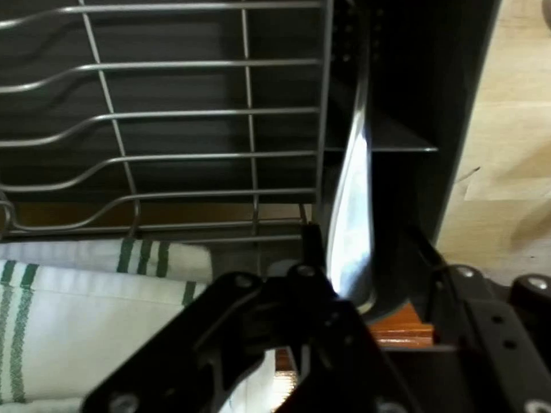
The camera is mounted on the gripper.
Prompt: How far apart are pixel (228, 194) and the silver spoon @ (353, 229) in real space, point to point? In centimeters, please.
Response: 15 centimeters.

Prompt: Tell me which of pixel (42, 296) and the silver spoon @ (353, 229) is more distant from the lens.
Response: Pixel (42, 296).

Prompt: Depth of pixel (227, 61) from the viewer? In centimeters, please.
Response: 24 centimeters.

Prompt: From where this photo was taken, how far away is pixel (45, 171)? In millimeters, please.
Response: 284 millimeters.

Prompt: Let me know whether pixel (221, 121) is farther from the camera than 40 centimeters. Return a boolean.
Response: False

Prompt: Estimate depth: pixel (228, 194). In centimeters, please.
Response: 30 centimeters.

